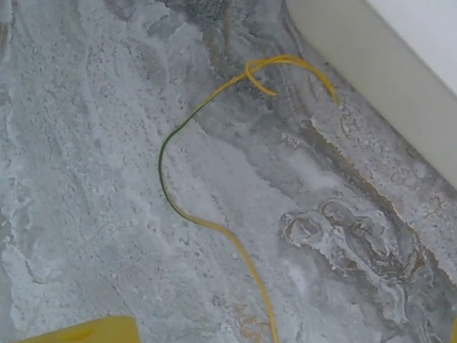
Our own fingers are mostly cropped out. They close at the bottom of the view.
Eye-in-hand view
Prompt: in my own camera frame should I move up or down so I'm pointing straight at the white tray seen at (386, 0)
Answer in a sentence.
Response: Nudge it up.

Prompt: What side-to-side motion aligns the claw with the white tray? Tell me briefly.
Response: Around 0.066 metres right.

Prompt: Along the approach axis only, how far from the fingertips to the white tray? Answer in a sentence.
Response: The white tray is 0.259 metres ahead.

